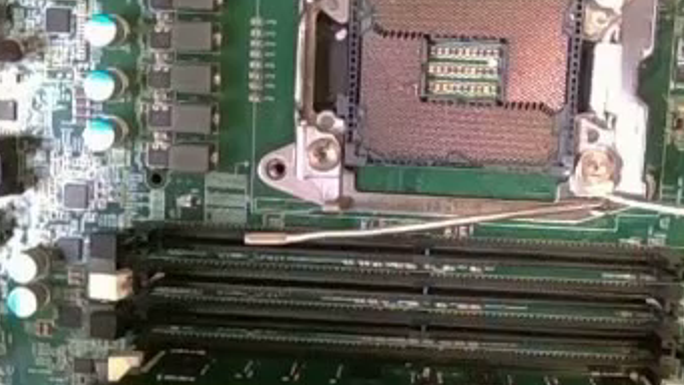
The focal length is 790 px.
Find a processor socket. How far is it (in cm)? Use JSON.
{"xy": [440, 67], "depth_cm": 20.3}
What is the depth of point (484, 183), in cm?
20.6
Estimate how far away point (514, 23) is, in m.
0.201
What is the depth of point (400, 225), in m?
0.207
